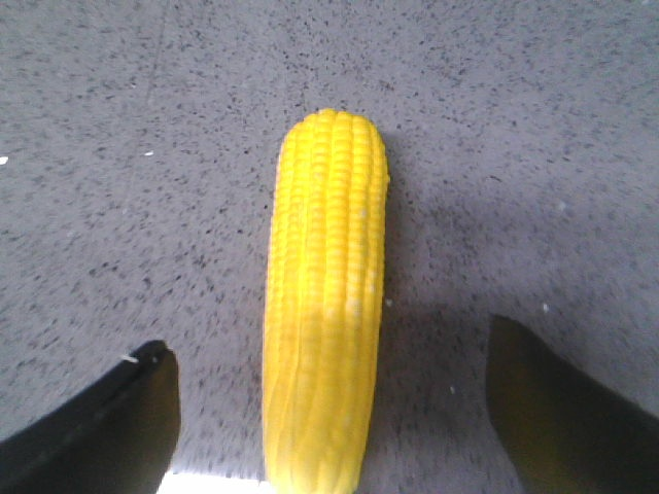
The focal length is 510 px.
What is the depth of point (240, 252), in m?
0.249
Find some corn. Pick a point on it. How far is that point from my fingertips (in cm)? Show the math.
Where the fingertips would meet: at (339, 374), depth ≈ 11.7 cm
Corn: at (325, 262), depth ≈ 20.1 cm
Forward = object depth - fingertip depth = 20.1 - 11.7 = 8.4 cm
Right of the fingertips ≈ -0.3 cm
Down from the fingertips ≈ -2.1 cm
Total distance = √(forward² + right² + down²) = √(8.4² + (-0.3)² + (-2.1)²) = 8.7 cm
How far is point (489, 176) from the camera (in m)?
0.259
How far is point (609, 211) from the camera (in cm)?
25.3
